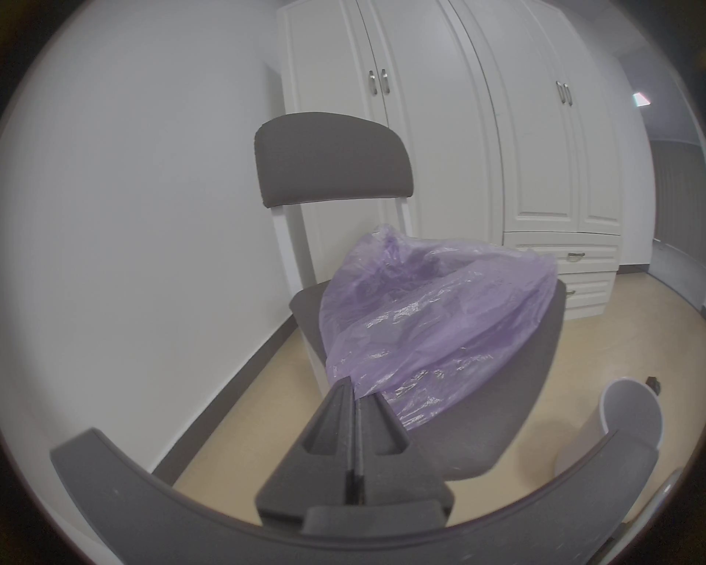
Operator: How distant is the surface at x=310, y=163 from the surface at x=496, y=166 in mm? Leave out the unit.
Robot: 648
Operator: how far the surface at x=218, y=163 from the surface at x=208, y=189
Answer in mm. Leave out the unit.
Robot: 123
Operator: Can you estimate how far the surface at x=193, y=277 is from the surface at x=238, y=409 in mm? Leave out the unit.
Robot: 493
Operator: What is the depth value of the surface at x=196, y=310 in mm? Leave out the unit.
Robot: 495
